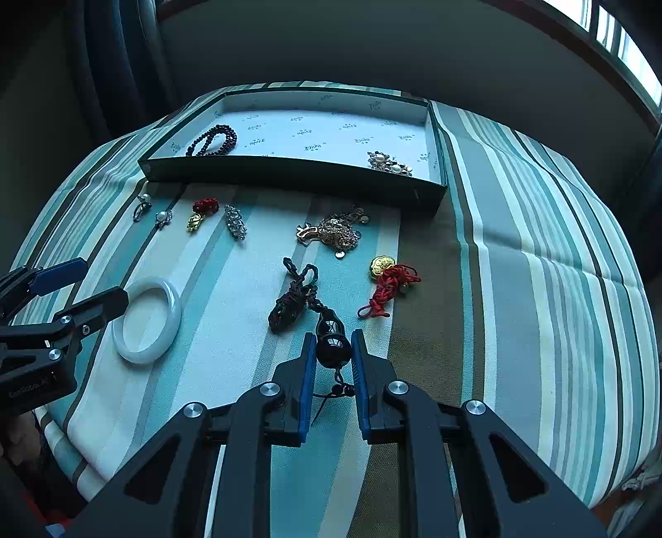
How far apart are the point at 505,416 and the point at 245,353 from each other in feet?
0.572

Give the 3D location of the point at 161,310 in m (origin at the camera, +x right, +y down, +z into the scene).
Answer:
(-0.129, 0.025, 0.158)

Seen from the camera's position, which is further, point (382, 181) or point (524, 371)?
point (382, 181)

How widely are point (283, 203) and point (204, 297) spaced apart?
10.3cm

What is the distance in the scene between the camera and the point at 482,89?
19.93 inches

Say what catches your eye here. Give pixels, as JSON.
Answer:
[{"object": "dark knotted cord", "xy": [291, 301]}]

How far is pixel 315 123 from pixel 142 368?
1.096 ft

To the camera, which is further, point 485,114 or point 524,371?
point 485,114

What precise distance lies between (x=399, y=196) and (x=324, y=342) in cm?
13.7

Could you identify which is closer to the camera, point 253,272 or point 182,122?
point 253,272

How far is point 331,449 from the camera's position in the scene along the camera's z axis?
0.384 ft

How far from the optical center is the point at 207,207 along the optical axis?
20.1 cm

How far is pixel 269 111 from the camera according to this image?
0.323 metres

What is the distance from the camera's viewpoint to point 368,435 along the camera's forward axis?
0.066 m

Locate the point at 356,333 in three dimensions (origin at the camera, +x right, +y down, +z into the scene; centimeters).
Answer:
(1.1, 2.6, 11.8)

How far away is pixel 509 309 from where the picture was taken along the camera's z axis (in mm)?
158

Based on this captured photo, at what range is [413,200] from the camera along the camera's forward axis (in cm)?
19.5

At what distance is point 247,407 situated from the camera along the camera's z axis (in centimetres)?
6.9
